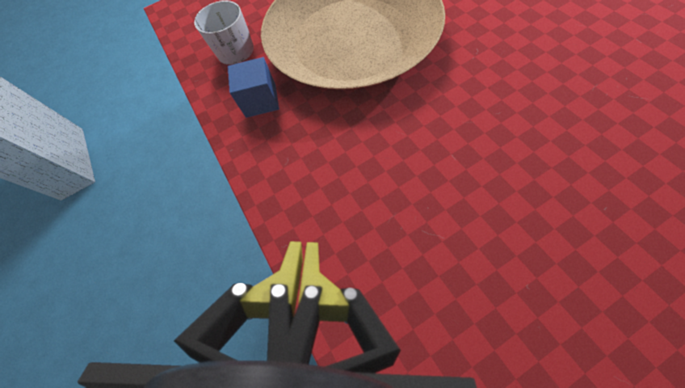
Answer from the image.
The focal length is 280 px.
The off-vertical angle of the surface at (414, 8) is 59°.
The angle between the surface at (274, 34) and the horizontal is 37°.
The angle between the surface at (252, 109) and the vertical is 0°.
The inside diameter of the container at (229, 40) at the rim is 6.6 cm.
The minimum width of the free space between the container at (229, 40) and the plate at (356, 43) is 2.4 cm.
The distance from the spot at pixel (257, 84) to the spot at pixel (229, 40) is 11.5 cm.
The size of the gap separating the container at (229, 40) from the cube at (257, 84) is 6.1 cm.
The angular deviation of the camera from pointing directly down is 24°.
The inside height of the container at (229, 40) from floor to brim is 5.3 cm.
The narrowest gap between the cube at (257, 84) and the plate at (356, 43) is 0.8 cm.
